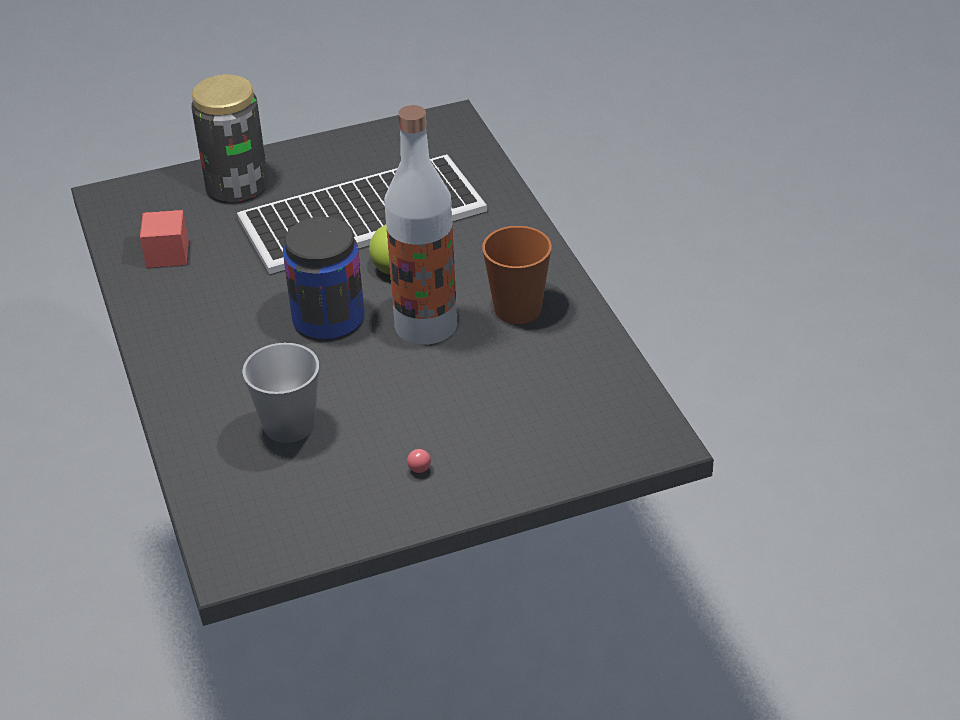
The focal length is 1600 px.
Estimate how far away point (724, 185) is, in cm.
349.4
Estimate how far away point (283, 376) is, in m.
1.811
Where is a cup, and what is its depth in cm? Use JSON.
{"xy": [280, 375], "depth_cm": 180.9}
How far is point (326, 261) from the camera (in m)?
1.847
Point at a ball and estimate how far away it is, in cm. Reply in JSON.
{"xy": [418, 460], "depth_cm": 173.6}
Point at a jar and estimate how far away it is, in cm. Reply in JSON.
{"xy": [323, 277], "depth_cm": 185.6}
